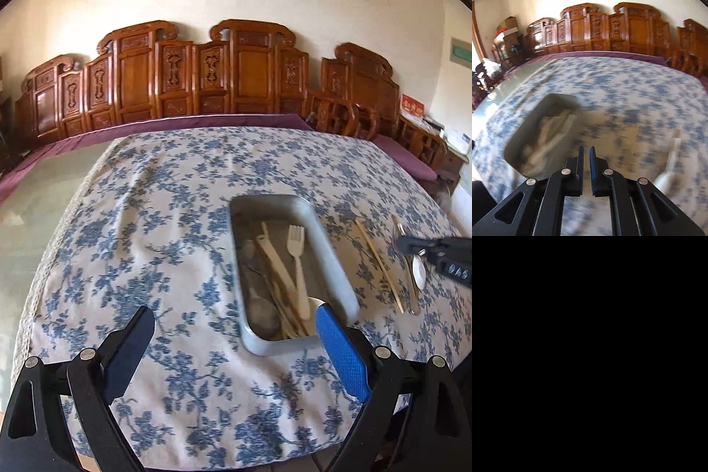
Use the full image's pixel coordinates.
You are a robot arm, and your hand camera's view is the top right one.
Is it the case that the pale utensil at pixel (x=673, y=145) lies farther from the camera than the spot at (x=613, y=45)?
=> no
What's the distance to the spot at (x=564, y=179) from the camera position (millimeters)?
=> 69 mm
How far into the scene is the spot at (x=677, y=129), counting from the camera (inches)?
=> 9.0 in
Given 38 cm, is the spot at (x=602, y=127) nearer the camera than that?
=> yes
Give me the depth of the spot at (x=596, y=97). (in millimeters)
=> 338 mm
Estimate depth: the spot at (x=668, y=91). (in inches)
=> 13.2 in
